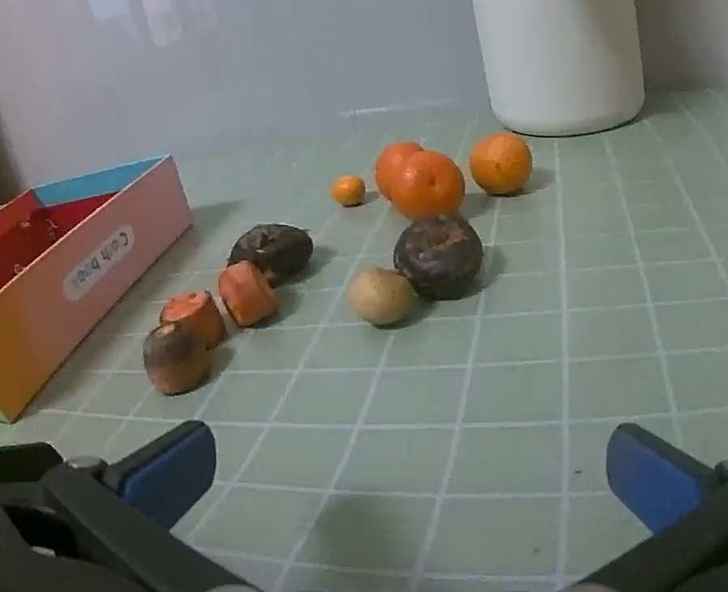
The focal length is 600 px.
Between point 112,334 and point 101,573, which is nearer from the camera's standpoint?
point 101,573

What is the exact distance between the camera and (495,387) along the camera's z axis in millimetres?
212

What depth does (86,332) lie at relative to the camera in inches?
13.11

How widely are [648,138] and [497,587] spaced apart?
35.3 centimetres

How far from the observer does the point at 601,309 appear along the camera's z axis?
0.24m

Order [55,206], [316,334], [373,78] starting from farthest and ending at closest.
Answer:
[373,78] > [55,206] > [316,334]

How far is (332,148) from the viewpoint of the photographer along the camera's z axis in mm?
544

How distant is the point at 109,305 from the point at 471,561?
28.5 centimetres

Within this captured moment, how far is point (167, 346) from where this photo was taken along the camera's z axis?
25.3 cm

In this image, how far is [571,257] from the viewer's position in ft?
0.91

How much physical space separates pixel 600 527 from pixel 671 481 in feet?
0.20

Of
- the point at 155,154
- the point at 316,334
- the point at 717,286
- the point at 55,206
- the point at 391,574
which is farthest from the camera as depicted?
the point at 155,154

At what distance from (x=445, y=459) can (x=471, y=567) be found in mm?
45

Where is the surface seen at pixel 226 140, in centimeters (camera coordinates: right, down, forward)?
(-15.6, -17.3, 65.5)

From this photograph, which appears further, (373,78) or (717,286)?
(373,78)

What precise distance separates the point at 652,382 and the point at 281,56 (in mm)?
515

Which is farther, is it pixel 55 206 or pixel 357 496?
pixel 55 206

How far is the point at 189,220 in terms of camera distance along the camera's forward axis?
1.466 ft

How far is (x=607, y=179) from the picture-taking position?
0.34m

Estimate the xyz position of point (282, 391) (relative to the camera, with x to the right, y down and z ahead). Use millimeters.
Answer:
(-33, 38, 242)

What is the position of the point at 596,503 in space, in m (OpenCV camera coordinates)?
(0.065, 0.059, 0.155)

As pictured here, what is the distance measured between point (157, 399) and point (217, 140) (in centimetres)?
46.3

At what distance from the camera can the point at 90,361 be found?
0.30 meters
